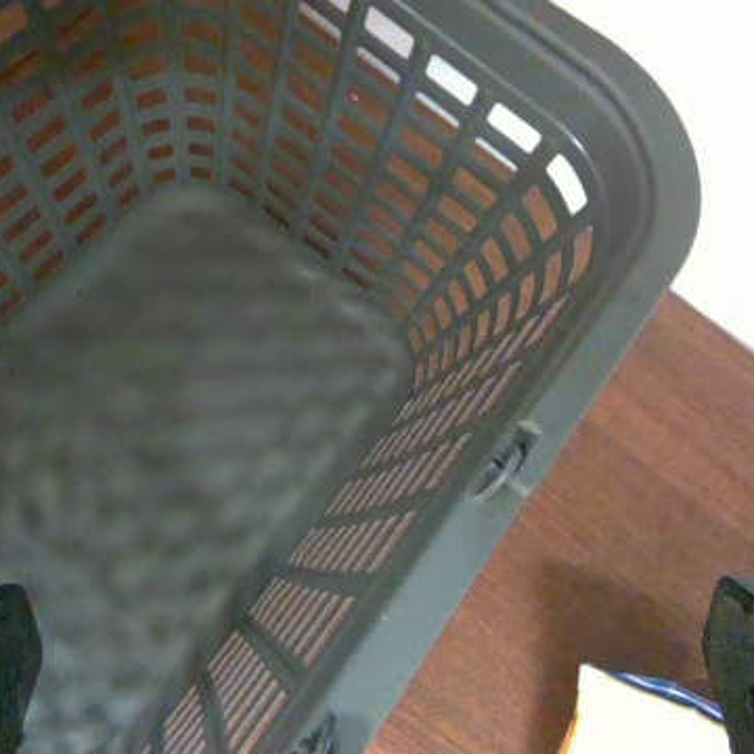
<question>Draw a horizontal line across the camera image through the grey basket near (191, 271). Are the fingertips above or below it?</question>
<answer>In the camera image, the fingertips are below the grey basket near (191, 271).</answer>
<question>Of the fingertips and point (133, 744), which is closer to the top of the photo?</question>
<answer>The fingertips are closer to the top edge than point (133, 744).</answer>
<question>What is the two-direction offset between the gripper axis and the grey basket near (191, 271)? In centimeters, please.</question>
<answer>The gripper should go 13.0cm to the left and 7.0cm down.</answer>
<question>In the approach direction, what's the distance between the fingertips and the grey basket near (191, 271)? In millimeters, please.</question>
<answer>The grey basket near (191, 271) is 388mm ahead.</answer>
